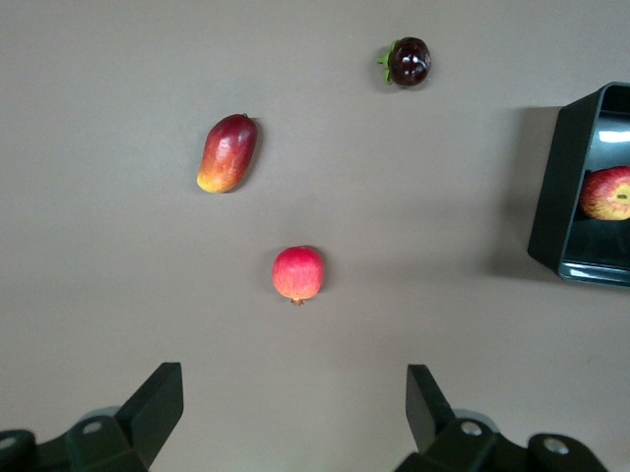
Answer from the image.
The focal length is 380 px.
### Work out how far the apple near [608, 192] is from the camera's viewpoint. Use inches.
About 19.5 inches

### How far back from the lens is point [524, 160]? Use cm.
About 55.6 centimetres

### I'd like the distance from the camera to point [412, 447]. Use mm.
About 649 millimetres

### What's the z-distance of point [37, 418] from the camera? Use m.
About 0.686 metres

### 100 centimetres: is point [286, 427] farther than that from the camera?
No

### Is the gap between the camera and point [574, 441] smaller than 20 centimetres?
Yes

